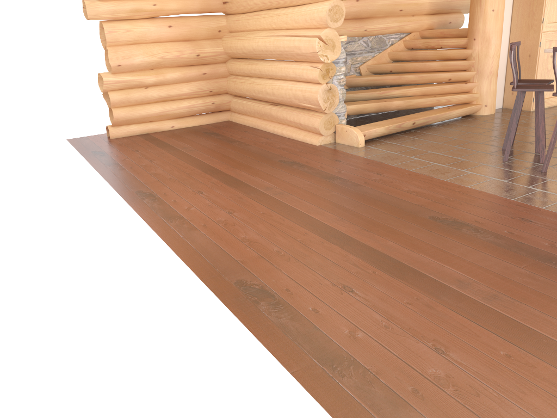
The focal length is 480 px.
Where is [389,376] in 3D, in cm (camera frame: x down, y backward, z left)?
(85, -244, -56)

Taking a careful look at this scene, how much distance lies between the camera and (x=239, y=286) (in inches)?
133

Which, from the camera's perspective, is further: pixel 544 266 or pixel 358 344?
pixel 544 266

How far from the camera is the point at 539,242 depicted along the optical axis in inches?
147

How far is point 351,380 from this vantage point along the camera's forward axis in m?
2.43

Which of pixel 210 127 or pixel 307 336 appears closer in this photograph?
pixel 307 336

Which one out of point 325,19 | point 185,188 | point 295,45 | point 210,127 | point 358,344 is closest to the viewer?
point 358,344

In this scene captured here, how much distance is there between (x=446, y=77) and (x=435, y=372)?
7063mm

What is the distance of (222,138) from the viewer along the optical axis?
26.5 feet

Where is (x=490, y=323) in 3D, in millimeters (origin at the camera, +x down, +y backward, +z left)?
(663, -2805, -1232)

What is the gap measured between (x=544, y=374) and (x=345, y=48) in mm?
7082

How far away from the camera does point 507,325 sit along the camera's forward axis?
277 cm

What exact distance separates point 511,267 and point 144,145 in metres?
6.13

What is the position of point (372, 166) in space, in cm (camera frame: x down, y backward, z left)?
(-52, -595, -116)

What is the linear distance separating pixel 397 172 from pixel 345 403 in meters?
3.79

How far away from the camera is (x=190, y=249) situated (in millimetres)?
4017

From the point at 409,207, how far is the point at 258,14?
5.02 meters

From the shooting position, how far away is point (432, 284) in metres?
3.25

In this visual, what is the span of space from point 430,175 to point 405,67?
386cm

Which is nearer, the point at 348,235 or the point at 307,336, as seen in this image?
the point at 307,336

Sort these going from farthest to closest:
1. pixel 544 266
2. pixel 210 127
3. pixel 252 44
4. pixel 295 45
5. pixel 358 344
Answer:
pixel 210 127, pixel 252 44, pixel 295 45, pixel 544 266, pixel 358 344

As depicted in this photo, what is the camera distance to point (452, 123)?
805 centimetres

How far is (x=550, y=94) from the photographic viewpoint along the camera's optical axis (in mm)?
8779
